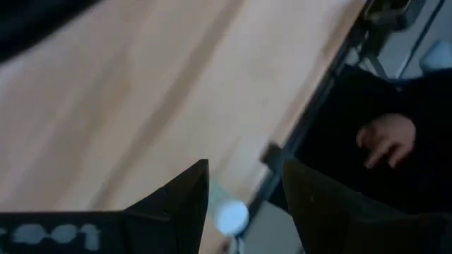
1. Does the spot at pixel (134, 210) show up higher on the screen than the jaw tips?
No.
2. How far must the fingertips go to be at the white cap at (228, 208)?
I estimate 3.3 in.
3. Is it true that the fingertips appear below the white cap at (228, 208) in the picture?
No.
